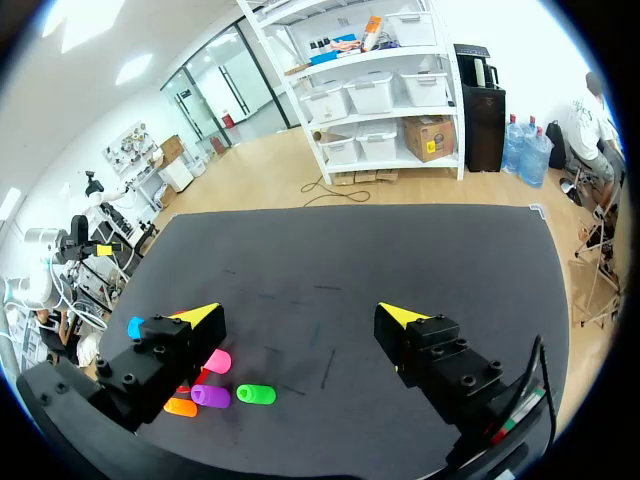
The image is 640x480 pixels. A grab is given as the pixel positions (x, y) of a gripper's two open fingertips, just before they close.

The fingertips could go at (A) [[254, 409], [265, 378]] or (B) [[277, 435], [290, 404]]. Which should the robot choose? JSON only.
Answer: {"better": "A", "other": "misses"}

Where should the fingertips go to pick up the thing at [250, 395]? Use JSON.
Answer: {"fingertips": [[259, 378], [259, 410]]}

